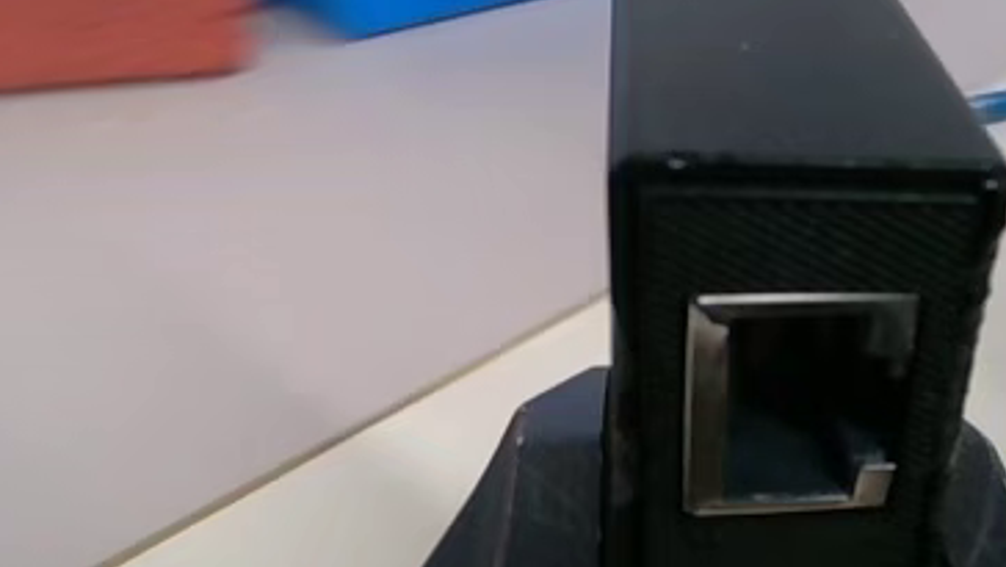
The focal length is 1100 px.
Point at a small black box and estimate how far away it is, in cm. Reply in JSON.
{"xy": [808, 183], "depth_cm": 5.7}
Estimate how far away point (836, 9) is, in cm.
7.3
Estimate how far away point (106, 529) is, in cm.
21.0
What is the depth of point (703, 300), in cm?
5.9
